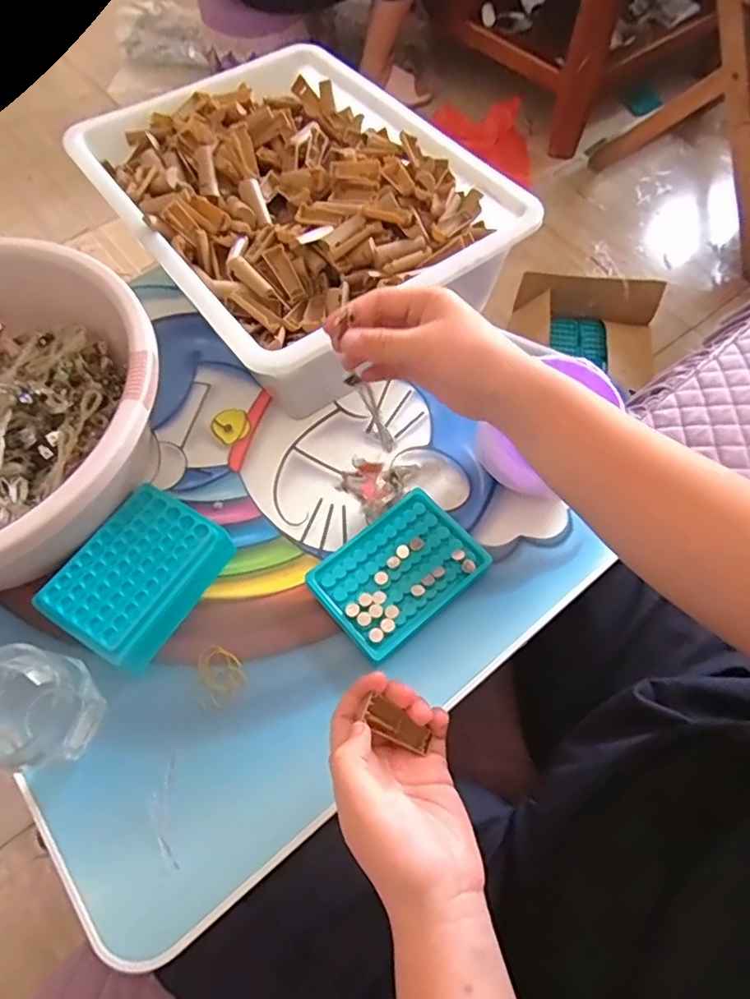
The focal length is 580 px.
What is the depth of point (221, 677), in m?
0.463
